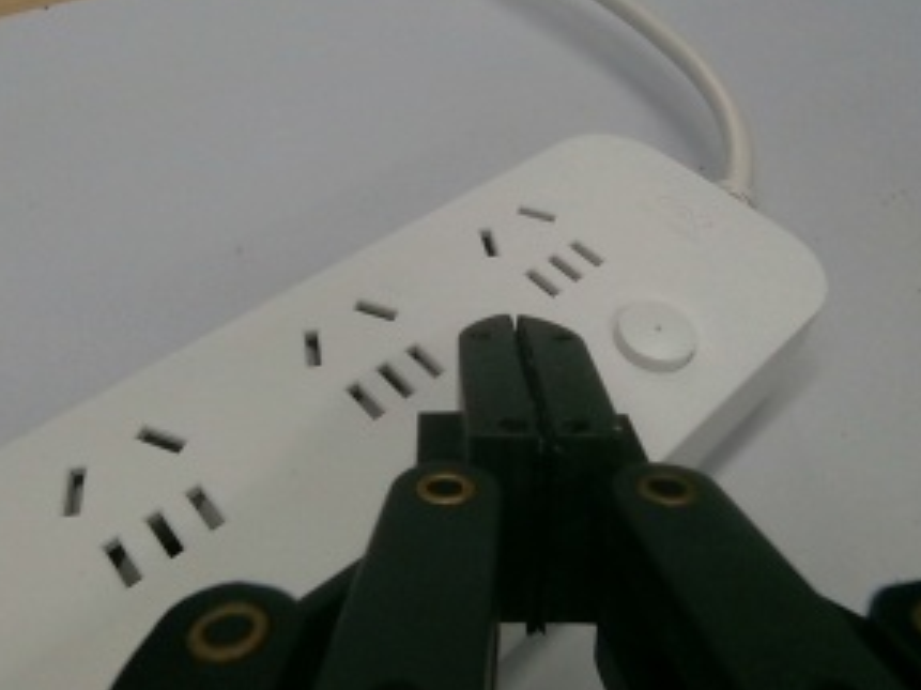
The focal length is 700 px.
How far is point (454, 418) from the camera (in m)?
0.091
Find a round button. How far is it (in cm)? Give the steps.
Position in the image: (653, 335)
Edges: (617, 336), (694, 336)
Apparent size = 694 - 617 = 77 px
Physical size ≈ 1.4 cm
Depth = focal length * physical size / apparent size = 700 * 1.4 / 77 = 12.7 cm
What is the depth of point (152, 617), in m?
0.090
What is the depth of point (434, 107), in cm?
21.6
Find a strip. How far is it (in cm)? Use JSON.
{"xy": [245, 438], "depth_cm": 10.7}
